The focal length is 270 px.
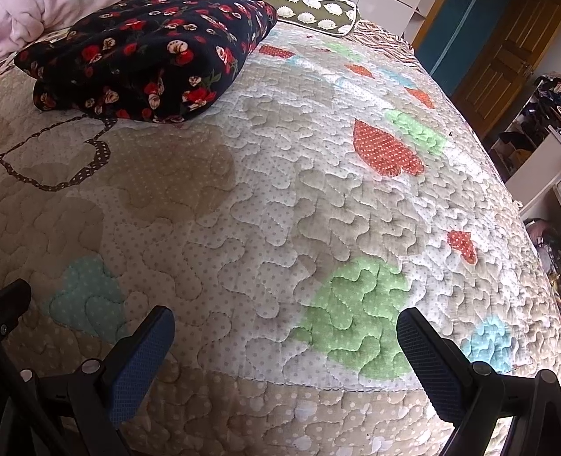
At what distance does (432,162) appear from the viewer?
0.303 m

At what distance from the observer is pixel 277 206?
0.193m

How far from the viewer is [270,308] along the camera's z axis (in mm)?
152

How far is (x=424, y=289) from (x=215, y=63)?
236 mm

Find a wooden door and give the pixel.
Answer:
[500, 66]

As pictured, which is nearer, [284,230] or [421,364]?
[421,364]

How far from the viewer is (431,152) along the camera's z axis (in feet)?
1.051

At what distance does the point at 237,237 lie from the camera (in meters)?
0.171

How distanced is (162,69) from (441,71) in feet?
10.992

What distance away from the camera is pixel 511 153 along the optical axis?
156.6cm

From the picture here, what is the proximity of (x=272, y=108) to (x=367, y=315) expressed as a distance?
8.63 inches

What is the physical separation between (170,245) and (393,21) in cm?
247.7

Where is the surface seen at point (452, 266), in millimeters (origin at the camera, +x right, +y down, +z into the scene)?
(153, 34, 209)

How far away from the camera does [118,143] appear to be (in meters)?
0.190

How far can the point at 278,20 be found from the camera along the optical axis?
0.523 metres

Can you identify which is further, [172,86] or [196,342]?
[172,86]

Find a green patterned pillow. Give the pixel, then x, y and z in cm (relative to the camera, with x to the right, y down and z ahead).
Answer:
(290,6), at (2.1, -52.4, 49.3)

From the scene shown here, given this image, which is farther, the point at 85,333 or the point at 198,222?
the point at 198,222

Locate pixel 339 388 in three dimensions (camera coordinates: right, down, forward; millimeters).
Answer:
(34, 93, 138)
